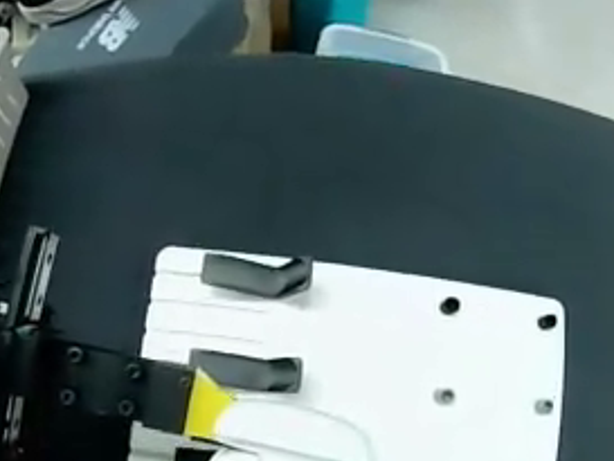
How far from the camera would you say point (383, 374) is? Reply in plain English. Point (383, 374) has a depth from the camera of 29.5 cm.
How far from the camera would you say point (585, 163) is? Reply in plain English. Point (585, 163) has a depth from the camera of 38.6 cm.
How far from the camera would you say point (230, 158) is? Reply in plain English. Point (230, 158) has a depth from the camera of 35.5 cm.
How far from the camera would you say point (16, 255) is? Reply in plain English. Point (16, 255) has a depth from the camera of 31.9 cm.
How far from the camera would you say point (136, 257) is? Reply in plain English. Point (136, 257) has a depth from the camera of 32.2 cm.
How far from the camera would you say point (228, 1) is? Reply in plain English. Point (228, 1) has a depth from the camera of 62.6 cm.
